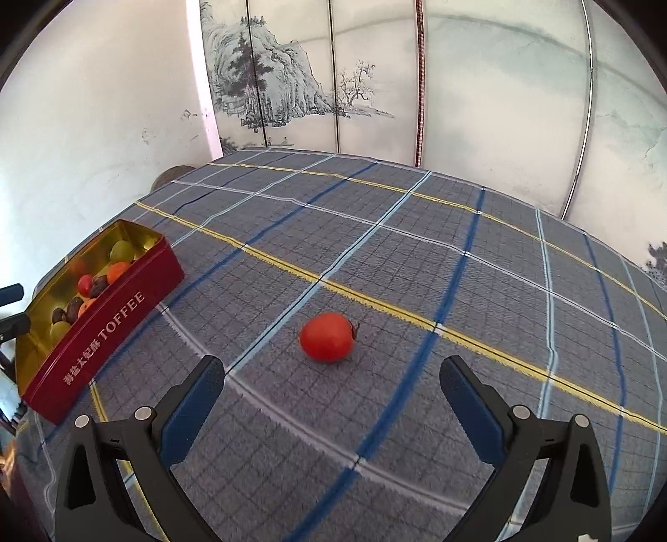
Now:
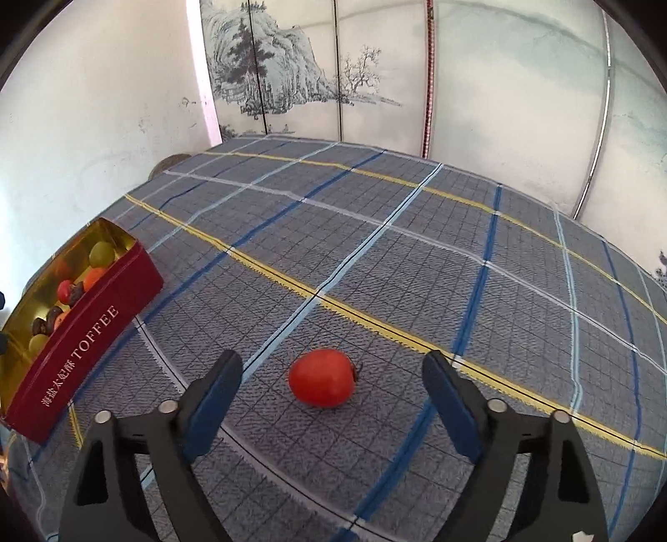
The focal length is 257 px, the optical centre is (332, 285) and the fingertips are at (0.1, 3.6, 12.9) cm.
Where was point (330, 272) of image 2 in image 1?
[331, 262]
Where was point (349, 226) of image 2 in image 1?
[347, 226]
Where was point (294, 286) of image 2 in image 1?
[301, 273]
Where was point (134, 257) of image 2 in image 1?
[159, 252]
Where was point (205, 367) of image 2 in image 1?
[226, 339]
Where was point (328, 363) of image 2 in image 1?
[332, 326]
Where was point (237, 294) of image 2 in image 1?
[253, 281]
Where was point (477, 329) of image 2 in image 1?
[456, 304]
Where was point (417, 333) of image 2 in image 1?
[404, 306]
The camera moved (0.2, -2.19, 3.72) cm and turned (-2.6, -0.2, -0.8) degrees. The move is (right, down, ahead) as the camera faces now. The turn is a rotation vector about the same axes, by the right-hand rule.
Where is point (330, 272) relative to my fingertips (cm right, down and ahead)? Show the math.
In image 1: (331, 262)
Lens distortion: small
Without the rotation = (331, 262) rotated by (2.6, 0.2, 0.8) degrees = (332, 250)
Shift in y = 250 - 272 = -22 px
Pixels from centre = 250 - 285 = -35 px
Depth = (focal length * move down - pixels from centre * move ahead) / shift = (257 * (-2.19) - (-35) * 3.72) / (-22) = (-562.83 - (-130.2)) / (-22) = -432.63 / (-22) = 19.7 cm
Right of the camera = (x - centre x) * depth / focal length = (330 - 332) * 19.7 / 257 = -0.2 cm
Down from the camera = (y - centre y) * depth / focal length = (272 - 285) * 19.7 / 257 = -1.0 cm
From the fingertips = (right, down, depth) - fingertips = (-0.2, -1.0, 19.7) - (0.1, 3.6, 12.9) = (-0.3, -4.6, 6.8) cm
Between the fingers? no
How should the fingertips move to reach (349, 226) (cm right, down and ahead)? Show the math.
In image 1: (347, 226)
Lens distortion: small
Without the rotation = (347, 226) rotated by (2.6, 0.2, 0.8) degrees = (349, 214)
Shift in y = 214 - 226 = -12 px
Pixels from centre = 214 - 285 = -71 px
Depth = (focal length * move down - pixels from centre * move ahead) / shift = (257 * (-2.19) - (-71) * 3.72) / (-12) = (-562.83 - (-264.12)) / (-12) = -298.71 / (-12) = 24.9 cm
Right of the camera ≈ 1.8 cm
Down from the camera ≈ -5.9 cm
From the fingertips = (right, down, depth) - fingertips = (1.8, -5.9, 24.9) - (0.1, 3.6, 12.9) = (1.7, -9.5, 12.0) cm
Between the fingers? no
